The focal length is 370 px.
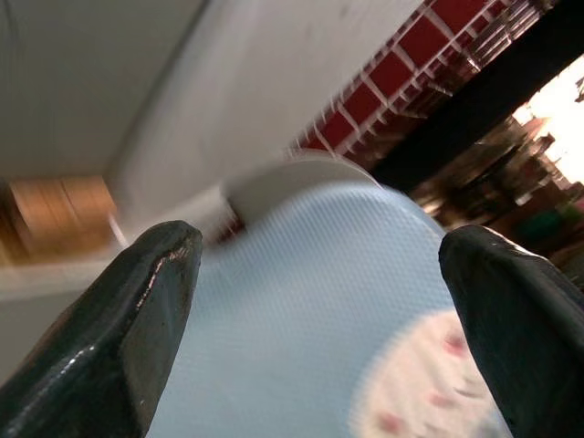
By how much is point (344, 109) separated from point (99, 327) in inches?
19.23

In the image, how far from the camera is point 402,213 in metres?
0.356

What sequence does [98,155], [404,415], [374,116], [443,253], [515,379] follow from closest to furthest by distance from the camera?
[515,379] → [443,253] → [404,415] → [374,116] → [98,155]

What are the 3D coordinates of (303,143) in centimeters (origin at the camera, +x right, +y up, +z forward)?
(1.9, 10.4, 56.6)

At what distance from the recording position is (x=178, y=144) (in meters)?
0.774

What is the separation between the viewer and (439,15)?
1.369ft

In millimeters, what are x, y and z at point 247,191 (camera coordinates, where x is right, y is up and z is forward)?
(-55, 26, 472)

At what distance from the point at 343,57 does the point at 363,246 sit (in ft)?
0.972

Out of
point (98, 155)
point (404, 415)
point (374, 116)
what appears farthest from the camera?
point (98, 155)

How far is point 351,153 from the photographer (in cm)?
52.7

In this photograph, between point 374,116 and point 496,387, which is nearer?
point 496,387

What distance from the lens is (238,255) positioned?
0.365 m

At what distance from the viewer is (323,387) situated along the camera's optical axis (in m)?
0.318

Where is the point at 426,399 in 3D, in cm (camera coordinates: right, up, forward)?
(11.3, -15.6, 30.9)

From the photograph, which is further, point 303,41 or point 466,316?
point 303,41

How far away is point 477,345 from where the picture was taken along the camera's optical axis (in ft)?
0.280

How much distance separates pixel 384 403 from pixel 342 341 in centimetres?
6.0

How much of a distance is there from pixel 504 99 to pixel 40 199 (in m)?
1.004

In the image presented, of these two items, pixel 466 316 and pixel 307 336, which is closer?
pixel 466 316

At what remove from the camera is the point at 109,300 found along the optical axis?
6.2 cm

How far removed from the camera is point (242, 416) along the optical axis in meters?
0.314

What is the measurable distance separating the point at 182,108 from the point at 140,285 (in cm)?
75.9

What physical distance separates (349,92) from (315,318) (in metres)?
0.311
